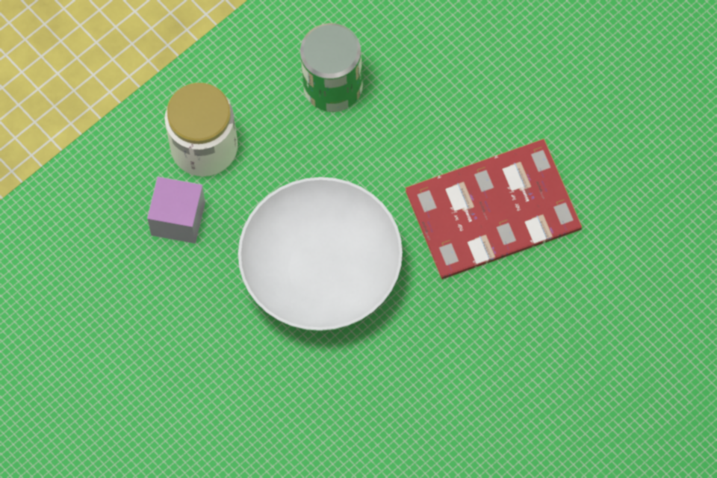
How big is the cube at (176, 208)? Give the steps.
Actual span ≈ 7.5 cm
Opposite edges: (171, 239), (181, 181)
Span in pixels = √((181 - 171)² + (239 - 181)²) = 59 px
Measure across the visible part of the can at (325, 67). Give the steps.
Actual span ≈ 7.2 cm
Opposite edges: (301, 69), (360, 66)
Span in pixels = √((360 - 301)² + (69 - 66)²) = 59 px
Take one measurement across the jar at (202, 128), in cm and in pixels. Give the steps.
Actual span ≈ 8.2 cm
Opposite edges: (168, 134), (234, 124)
Span in pixels = √((234 - 168)² + (134 - 124)²) = 67 px
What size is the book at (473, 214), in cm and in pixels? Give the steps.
Actual span ≈ 18.5 cm
Opposite edges: (423, 233), (563, 183)
Span in pixels = √((563 - 423)² + (233 - 183)²) = 149 px
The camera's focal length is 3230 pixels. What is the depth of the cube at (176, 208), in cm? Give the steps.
Depth = focal length · actual span / span in pixels = 3230 · 7.5 / 59 = 410.6 cm
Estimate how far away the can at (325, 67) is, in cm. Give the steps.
Depth = focal length · actual span / span in pixels = 3230 · 7.2 / 59 = 394.2 cm
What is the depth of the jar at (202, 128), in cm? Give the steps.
Depth = focal length · actual span / span in pixels = 3230 · 8.2 / 67 = 395.3 cm
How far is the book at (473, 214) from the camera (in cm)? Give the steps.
Depth = focal length · actual span / span in pixels = 3230 · 18.5 / 149 = 401.0 cm
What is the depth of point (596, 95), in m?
4.03
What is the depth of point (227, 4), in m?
4.85
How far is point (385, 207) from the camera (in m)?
3.92
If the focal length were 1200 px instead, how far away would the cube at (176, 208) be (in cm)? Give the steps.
Depth = focal length · actual span / span in pixels = 1200 · 7.5 / 59 = 152.5 cm
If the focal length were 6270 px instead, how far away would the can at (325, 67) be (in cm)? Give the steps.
Depth = focal length · actual span / span in pixels = 6270 · 7.2 / 59 = 765.2 cm
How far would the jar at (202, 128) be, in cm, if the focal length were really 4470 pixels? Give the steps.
Depth = focal length · actual span / span in pixels = 4470 · 8.2 / 67 = 547.1 cm
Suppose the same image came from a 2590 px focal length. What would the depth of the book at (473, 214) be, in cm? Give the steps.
Depth = focal length · actual span / span in pixels = 2590 · 18.5 / 149 = 321.6 cm
